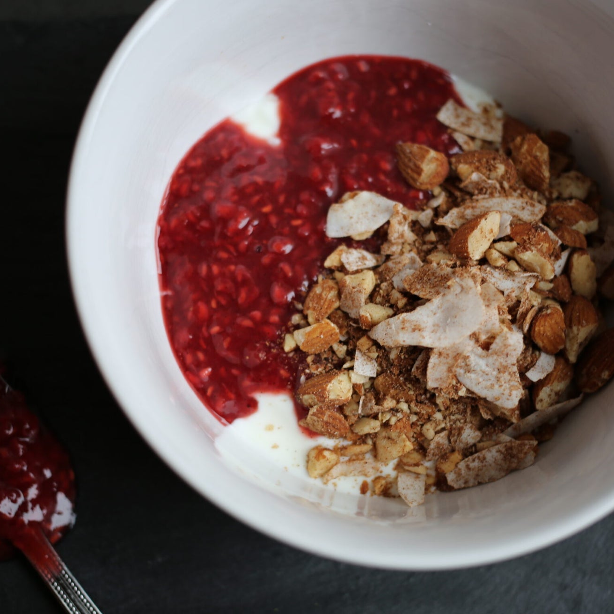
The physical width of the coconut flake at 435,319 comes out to 1 cm.
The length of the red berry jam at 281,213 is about 9 cm.
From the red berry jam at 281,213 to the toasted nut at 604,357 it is 8 cm.
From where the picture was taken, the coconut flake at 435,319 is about 20 cm away.
